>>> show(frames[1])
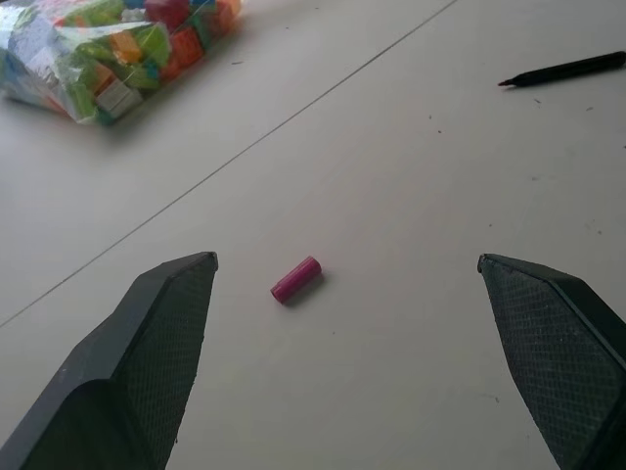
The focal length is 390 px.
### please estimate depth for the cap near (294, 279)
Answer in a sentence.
The cap near (294, 279) sits 22.8 cm from the camera.

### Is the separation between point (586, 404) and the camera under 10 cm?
yes

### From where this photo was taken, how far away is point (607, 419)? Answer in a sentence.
The camera's distance to point (607, 419) comes out to 6.0 cm.

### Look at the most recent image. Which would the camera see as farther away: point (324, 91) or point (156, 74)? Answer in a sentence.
Ranking point (324, 91) and point (156, 74) by depth, the farther comes out as point (156, 74).

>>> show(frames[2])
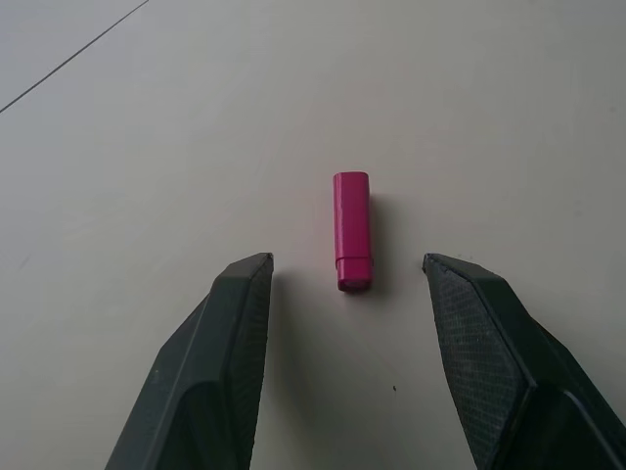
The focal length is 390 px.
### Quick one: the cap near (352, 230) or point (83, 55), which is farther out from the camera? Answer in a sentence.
For point (83, 55) versus the cap near (352, 230), the deeper object is point (83, 55).

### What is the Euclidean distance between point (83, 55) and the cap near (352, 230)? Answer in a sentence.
The real-world distance between point (83, 55) and the cap near (352, 230) is approximately 14.3 cm.

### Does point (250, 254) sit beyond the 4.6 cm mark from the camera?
yes

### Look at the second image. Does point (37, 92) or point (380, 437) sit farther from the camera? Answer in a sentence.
Out of point (37, 92) and point (380, 437), the one further from the camera is point (37, 92).

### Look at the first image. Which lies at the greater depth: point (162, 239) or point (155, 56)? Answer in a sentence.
Comparing point (155, 56) and point (162, 239), the more distant object is point (155, 56).

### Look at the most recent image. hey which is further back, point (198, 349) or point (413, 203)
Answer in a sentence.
Depth comparison of point (198, 349) and point (413, 203): the farther is point (413, 203).

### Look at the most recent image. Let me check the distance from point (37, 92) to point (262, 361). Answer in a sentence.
A straight line from point (37, 92) to point (262, 361) would be 14.5 cm long.

